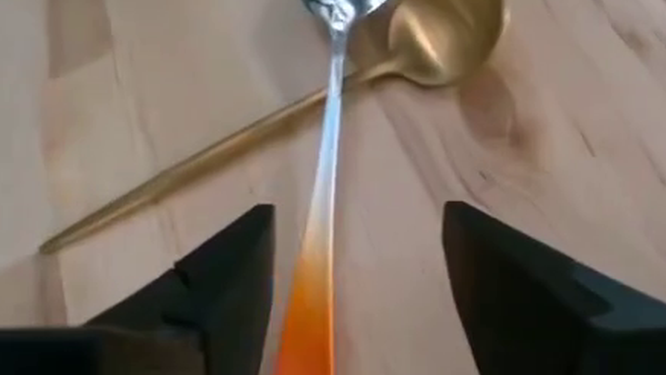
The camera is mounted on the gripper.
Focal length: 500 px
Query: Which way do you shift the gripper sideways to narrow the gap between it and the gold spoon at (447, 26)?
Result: right
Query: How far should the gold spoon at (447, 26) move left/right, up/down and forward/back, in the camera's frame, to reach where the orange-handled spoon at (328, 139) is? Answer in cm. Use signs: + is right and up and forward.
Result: -3.8, -3.7, +0.3
